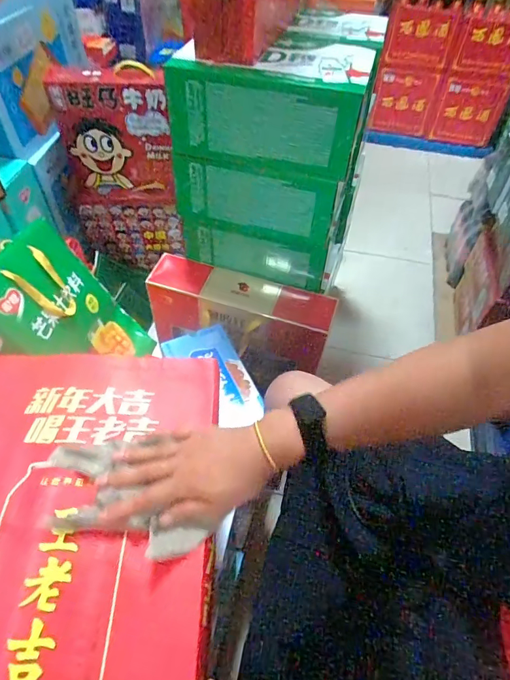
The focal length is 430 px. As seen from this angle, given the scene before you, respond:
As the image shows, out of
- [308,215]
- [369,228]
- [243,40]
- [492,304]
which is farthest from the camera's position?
[369,228]

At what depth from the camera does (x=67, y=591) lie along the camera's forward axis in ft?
1.269

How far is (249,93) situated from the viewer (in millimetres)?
691

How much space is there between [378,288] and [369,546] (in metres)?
1.275

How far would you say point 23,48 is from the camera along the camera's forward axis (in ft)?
2.887

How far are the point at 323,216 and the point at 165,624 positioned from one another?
725 millimetres

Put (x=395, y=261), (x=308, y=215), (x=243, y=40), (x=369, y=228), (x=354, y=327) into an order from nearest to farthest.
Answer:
(x=243, y=40), (x=308, y=215), (x=354, y=327), (x=395, y=261), (x=369, y=228)

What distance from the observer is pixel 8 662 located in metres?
0.350

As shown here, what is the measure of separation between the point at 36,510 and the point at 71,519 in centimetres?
3.8

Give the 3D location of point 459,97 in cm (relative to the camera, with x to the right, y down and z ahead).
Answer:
(87.9, -104.5, 182.8)

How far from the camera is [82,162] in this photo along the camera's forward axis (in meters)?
1.075

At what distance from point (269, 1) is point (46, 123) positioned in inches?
22.02

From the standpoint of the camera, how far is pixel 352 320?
143.2cm

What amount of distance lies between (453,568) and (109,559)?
31.1 cm

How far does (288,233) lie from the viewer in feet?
2.934

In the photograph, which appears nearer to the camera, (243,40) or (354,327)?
(243,40)

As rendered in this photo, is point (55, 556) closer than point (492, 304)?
Yes

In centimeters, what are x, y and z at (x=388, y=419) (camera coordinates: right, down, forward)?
(12.7, 7.6, 40.6)

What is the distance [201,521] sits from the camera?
0.417 meters

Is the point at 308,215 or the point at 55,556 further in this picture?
the point at 308,215

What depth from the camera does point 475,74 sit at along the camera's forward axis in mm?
1727

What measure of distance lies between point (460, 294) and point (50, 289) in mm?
1191

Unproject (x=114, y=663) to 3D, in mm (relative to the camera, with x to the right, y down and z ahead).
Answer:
(-116, 268, 351)
